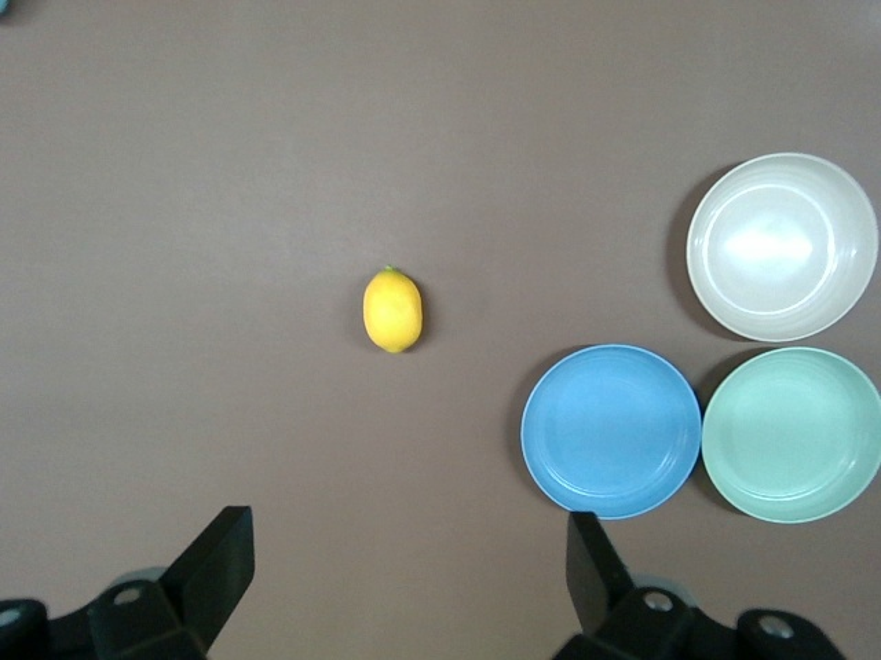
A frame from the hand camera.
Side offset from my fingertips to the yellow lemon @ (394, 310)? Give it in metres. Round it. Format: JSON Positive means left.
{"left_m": 0.04}
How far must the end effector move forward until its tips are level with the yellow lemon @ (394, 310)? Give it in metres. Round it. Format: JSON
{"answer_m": 0.39}
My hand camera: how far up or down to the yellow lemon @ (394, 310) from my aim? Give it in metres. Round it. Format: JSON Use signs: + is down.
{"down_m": -0.05}
